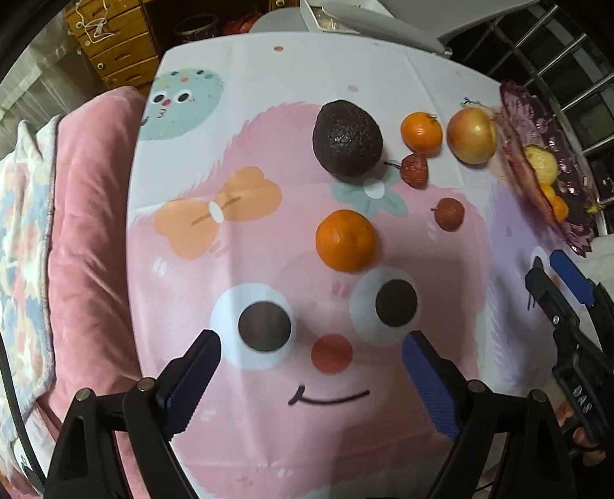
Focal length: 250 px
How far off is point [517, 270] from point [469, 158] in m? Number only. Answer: 0.151
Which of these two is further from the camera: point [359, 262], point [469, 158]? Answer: point [469, 158]
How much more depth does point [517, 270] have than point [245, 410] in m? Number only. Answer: 0.056
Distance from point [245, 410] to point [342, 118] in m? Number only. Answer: 0.244
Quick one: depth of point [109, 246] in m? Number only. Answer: 0.346
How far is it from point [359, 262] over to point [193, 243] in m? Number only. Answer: 0.132
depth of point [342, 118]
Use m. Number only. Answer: 0.168
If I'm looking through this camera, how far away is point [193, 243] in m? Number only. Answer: 0.192
